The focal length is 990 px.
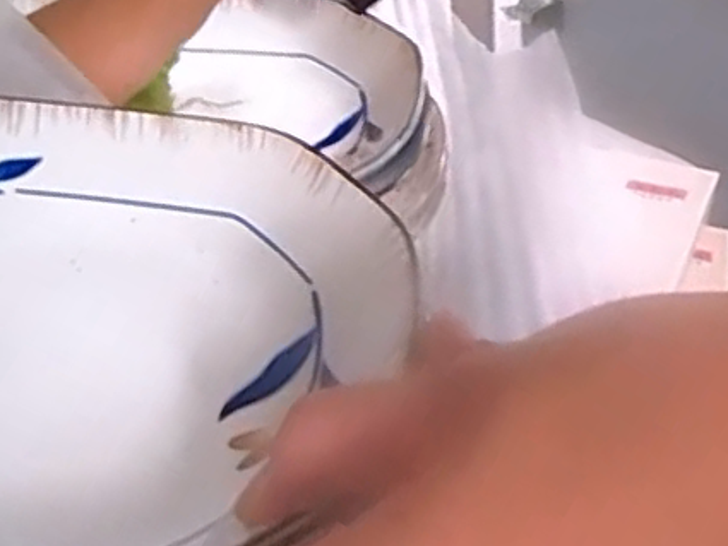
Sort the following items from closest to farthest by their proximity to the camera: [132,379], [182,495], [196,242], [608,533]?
[608,533]
[182,495]
[132,379]
[196,242]

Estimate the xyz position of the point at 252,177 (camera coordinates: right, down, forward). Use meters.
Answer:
(-0.036, -0.030, 0.310)

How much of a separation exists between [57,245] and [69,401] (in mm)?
58

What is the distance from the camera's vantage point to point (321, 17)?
479mm

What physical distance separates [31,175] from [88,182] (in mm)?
21

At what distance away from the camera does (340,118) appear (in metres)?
0.448

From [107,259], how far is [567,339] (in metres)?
0.169

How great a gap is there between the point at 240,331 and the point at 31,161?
0.102 m

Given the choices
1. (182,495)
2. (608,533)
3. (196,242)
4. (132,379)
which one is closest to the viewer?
(608,533)

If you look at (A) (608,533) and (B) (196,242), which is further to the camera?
(B) (196,242)

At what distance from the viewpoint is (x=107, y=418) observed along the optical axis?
0.879 ft

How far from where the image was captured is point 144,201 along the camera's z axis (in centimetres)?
31.6

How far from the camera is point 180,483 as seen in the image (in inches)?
9.57

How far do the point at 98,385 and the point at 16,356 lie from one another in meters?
0.030

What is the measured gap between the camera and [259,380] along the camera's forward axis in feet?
0.887

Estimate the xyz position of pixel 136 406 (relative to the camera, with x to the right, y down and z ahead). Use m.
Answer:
(-0.063, 0.036, 0.271)

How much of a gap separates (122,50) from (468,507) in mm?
261

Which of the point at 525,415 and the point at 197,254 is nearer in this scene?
the point at 525,415

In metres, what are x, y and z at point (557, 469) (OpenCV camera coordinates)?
(0.029, 0.030, 0.162)

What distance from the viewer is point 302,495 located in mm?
206

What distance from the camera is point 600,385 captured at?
0.553 ft

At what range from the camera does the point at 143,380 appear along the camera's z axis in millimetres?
277

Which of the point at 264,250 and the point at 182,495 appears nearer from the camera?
the point at 182,495
